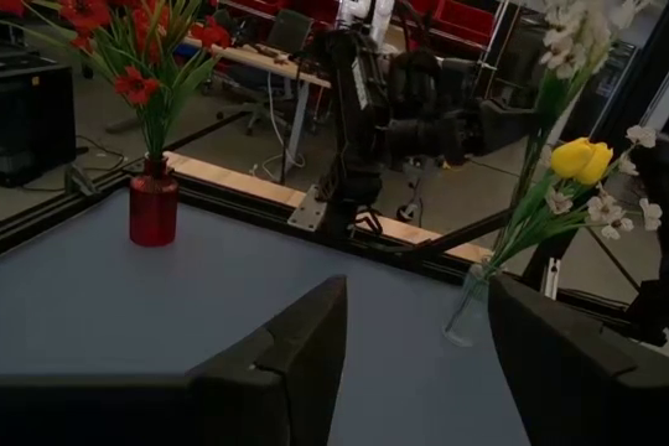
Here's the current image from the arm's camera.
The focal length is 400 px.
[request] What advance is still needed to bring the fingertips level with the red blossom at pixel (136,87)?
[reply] 29.5 centimetres
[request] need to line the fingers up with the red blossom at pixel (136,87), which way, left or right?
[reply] Left
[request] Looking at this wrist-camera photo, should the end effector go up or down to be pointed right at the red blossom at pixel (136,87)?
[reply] Up
